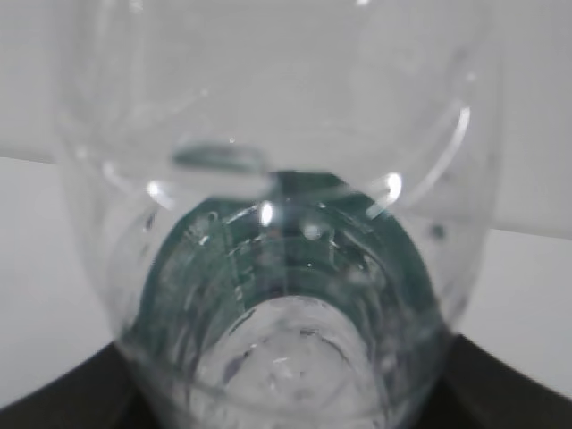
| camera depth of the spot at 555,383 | 12.9 inches |
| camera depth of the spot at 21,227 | 16.5 inches |
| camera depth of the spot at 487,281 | 16.5 inches |
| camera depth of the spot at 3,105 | 19.6 inches |
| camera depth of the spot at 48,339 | 12.5 inches |
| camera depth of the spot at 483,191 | 19.3 inches |
